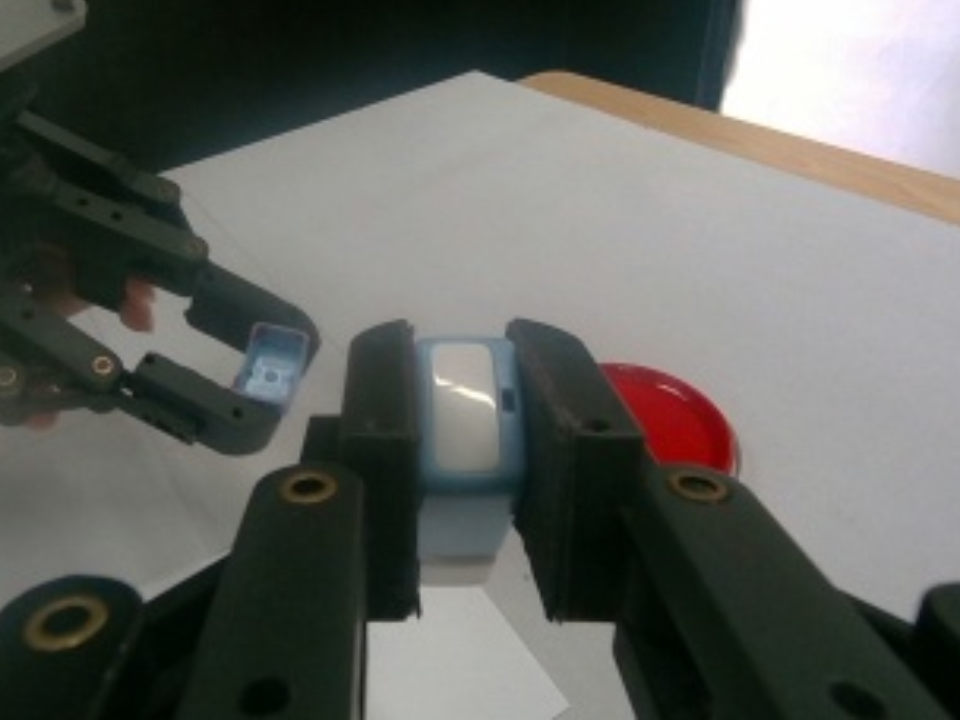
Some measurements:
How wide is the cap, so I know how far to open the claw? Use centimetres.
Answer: about 1.6 cm
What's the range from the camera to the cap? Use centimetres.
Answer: about 19.3 cm
